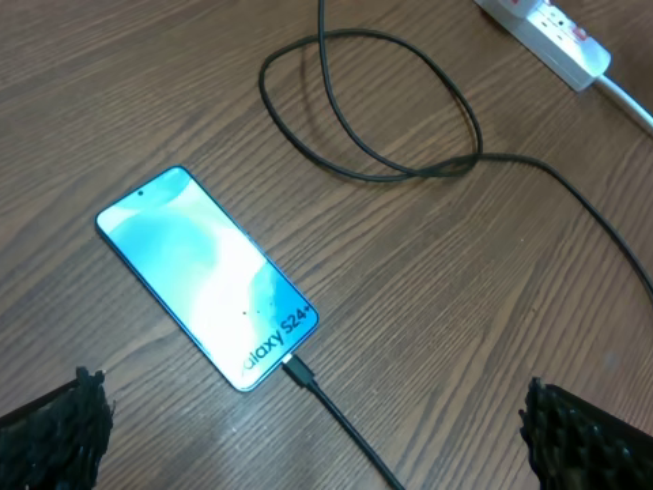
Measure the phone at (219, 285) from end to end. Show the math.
Real size ≈ 15.6 cm
Endpoints: (135, 190), (283, 357)
Size in pixels = √((283 − 135)² + (357 − 190)²) = 223 px
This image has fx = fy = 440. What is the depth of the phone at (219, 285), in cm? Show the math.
Depth = focal length × real size ÷ size in pixels = 440 × 15.6 ÷ 223 = 30.8 cm
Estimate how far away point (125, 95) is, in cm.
34.9
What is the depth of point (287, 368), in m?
0.297
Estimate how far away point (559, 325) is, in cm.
36.9
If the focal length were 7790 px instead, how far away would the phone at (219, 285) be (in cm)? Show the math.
Depth = focal length × real size ÷ size in pixels = 7790 × 15.6 ÷ 223 = 545.0 cm
